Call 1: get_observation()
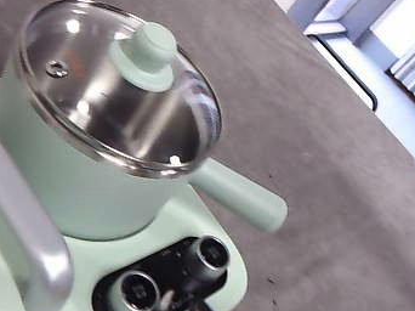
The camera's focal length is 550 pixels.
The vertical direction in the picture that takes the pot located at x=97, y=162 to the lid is up.
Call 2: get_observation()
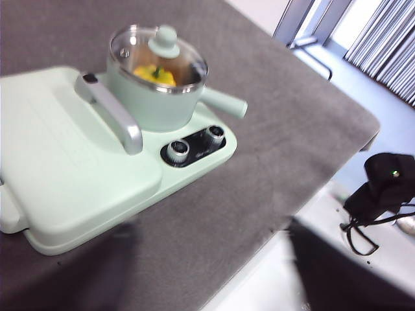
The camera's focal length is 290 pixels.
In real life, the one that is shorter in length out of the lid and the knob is the knob.
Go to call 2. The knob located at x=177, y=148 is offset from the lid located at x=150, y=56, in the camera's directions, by 4 cm right, 14 cm down and 1 cm forward.
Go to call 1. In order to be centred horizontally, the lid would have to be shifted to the right.
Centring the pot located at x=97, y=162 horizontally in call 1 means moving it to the right.
